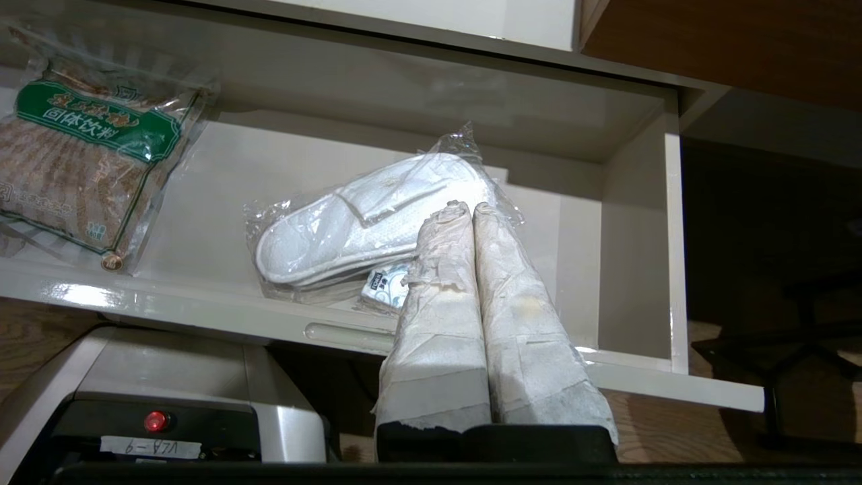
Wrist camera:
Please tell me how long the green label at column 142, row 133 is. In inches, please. 7.4 in.
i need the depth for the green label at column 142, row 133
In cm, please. About 50.2 cm.
